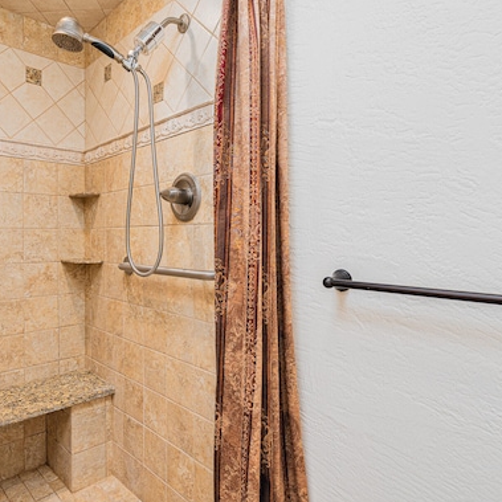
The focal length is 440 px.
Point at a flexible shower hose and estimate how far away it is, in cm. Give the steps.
Pixel: (133, 174)
Edge pixels: (138, 65), (143, 277)
Apparent size = √((143 - 138)² + (277 - 65)²) = 212 px
Real size ≈ 69.6 cm
Distance from the camera = focal length × real size / apparent size = 440 × 69.6 / 212 = 144.5 cm
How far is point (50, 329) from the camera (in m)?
1.868
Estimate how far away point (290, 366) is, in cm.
106.6
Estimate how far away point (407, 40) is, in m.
0.916
